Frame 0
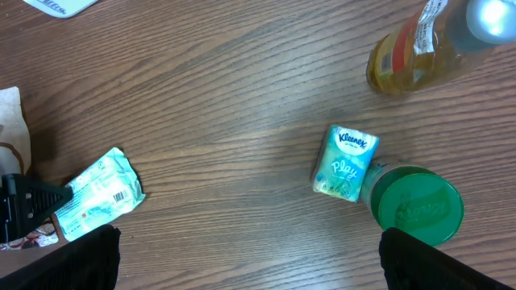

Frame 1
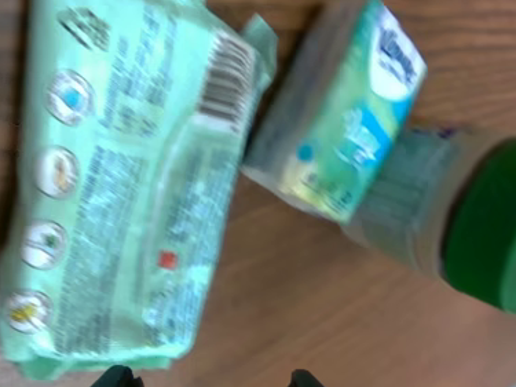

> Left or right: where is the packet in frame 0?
left
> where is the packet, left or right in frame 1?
right
